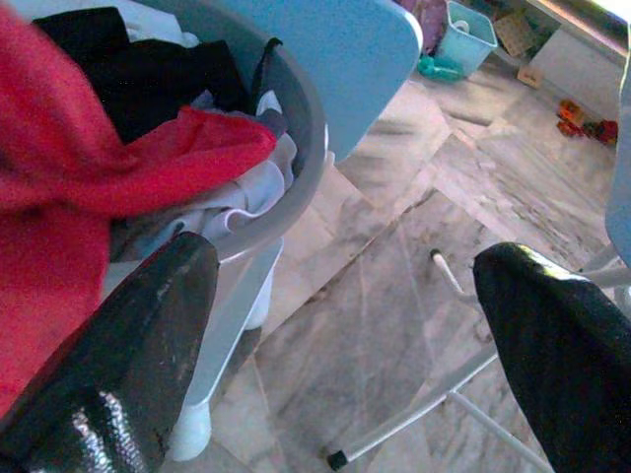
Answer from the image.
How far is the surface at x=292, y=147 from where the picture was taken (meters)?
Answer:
About 0.31 m.
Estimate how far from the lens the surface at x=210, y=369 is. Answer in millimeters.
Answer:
It's about 479 mm away.
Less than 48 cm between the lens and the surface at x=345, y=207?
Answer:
No
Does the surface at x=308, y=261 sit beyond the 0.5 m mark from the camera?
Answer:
Yes
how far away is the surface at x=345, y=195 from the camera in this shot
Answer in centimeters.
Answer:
Around 110 cm.
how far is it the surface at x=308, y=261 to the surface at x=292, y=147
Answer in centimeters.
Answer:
Roughly 66 cm.
